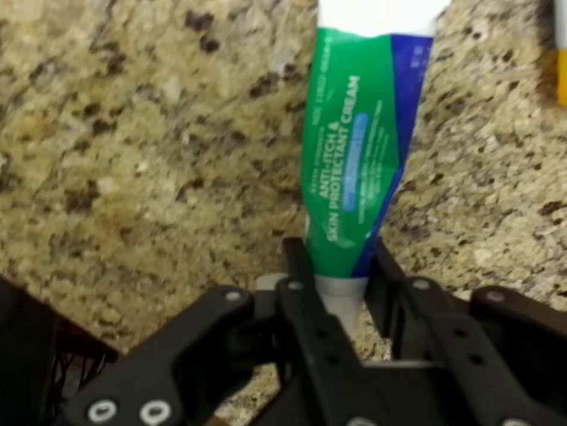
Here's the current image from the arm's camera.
The surface at (480, 343) sits 3.8 inches from the camera.
Given the surface at (205, 278) and the surface at (225, 302), the farther one from the lens is the surface at (205, 278).
From the lens, the surface at (490, 400) is about 3.0 inches away.
The surface at (44, 406) is at a depth of 19.4 inches.
Straight-line distance, the surface at (136, 337) to the surface at (490, 400): 10.2 inches.
The depth of the surface at (136, 337) is 11.5 inches.
The surface at (211, 40) has a depth from the camera of 7.9 inches.
